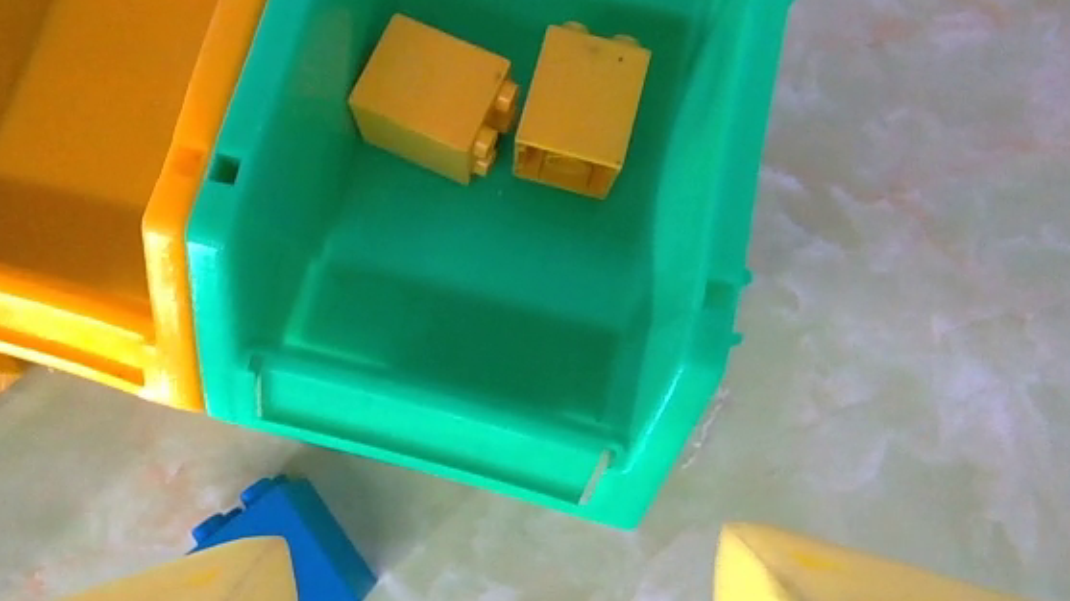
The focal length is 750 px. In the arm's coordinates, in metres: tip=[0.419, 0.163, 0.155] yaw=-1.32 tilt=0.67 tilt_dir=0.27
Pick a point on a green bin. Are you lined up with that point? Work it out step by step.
Green bin: pixel (448, 446)
Where the gripper would land if lowered vertically: (511, 506)
Gap right in the picture: about -0.016 m
Gap up in the picture: about 0.017 m
Picture right, in the arm's axes = (cos(yaw), sin(yaw)) = (cos(-1.32), sin(-1.32)) = (0.248, -0.969)
Picture up, in the arm's axes = (-sin(yaw), cos(yaw)) = (0.969, 0.248)
Move = gap right * picture right + gap up * picture up = -0.016 * (0.248, -0.969) + 0.017 * (0.969, 0.248) = (0.013, 0.020) m
Target = tip + move = (0.419, 0.163) + (0.013, 0.020) = (0.432, 0.183) m
Length of the move = sqrt(0.013^2 + 0.020^2) = 0.024 m
Lined up (within 0.02 m)? 0.024 >= 0.02, so no
